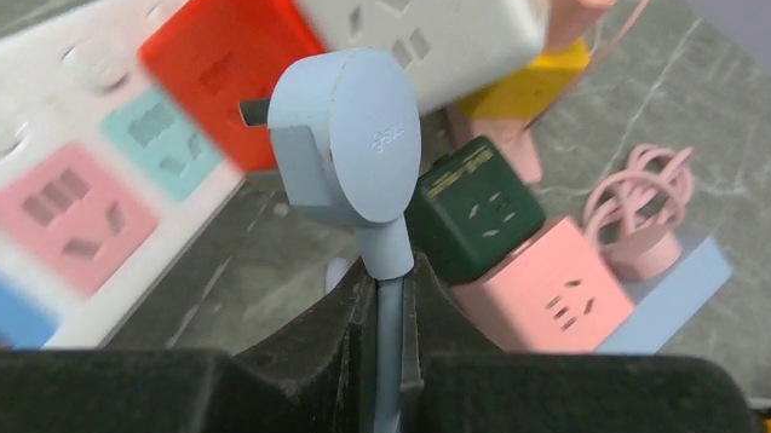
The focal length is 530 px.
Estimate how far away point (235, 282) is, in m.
0.259
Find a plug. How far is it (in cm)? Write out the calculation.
Location: (473, 214)
Edges: (432, 167), (503, 257)
Size in the image = √((503 − 432)² + (257 − 167)²) = 115 px
Actual size ≈ 5.7 cm
Depth = focal length × actual size ÷ size in the image = 530 × 5.7 ÷ 115 = 26.3 cm
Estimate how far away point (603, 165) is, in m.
0.410
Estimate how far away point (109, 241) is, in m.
0.145
